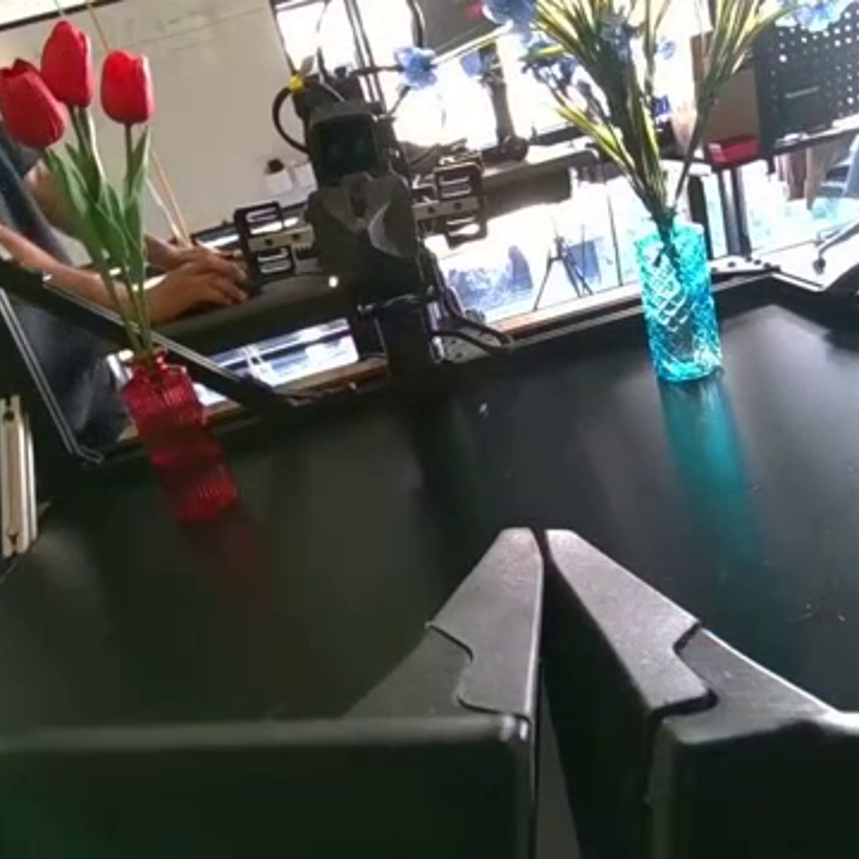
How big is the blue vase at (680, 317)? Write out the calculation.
Real span ≈ 11.0 cm
Opposite edges: (669, 243), (690, 380)
Span in pixels = √((690 − 669)² + (380 − 243)²) = 139 px
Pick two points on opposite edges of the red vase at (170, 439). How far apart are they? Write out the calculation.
Real span ≈ 5.0 cm
Opposite edges: (146, 451), (206, 424)
Span in pixels = √((206 − 146)² + (451 − 424)²) = 66 px
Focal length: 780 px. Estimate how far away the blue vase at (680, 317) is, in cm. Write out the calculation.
Depth = focal length × real span / span in pixels = 780 × 11.0 / 139 = 61.7 cm
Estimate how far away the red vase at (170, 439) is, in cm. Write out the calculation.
Depth = focal length × real span / span in pixels = 780 × 5.0 / 66 = 59.1 cm
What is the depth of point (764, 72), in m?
2.148
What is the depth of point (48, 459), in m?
0.730
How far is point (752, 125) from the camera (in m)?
2.255
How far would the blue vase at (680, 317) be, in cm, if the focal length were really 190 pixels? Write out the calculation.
Depth = focal length × real span / span in pixels = 190 × 11.0 / 139 = 15.0 cm
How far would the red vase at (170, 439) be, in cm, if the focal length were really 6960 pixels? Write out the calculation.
Depth = focal length × real span / span in pixels = 6960 × 5.0 / 66 = 527.3 cm
